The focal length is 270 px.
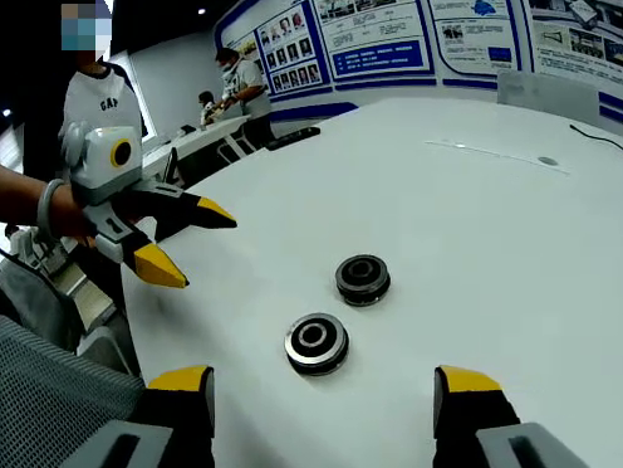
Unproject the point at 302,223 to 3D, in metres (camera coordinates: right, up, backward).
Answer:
(-0.012, 0.013, -0.328)

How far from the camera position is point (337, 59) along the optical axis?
239.0 cm

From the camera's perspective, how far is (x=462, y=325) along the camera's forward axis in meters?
0.158

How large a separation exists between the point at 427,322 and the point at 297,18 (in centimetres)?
335.5

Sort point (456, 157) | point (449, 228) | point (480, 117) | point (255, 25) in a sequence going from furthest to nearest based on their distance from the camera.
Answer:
1. point (255, 25)
2. point (480, 117)
3. point (456, 157)
4. point (449, 228)

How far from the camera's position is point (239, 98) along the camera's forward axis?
203.3 centimetres

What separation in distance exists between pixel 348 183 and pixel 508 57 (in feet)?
6.637

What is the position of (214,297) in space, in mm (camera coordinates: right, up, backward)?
(-100, -64, -253)

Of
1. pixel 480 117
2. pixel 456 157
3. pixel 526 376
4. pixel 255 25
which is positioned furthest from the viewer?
pixel 255 25

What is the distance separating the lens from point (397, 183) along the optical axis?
35.6cm

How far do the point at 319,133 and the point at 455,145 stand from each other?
390mm

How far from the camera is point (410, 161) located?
16.15 inches

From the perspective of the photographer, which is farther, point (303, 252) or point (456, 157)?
point (456, 157)

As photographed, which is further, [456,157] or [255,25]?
[255,25]

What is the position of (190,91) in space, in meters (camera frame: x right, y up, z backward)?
(-2.035, 2.383, -3.649)

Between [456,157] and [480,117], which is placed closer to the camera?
[456,157]

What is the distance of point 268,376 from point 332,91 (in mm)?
3085

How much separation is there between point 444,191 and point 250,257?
0.251 m

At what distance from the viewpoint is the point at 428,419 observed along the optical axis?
11.3 centimetres

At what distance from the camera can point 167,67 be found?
329.7 centimetres

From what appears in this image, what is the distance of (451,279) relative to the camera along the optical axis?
0.195m

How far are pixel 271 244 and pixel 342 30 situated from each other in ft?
9.061

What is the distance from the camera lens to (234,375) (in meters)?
0.173
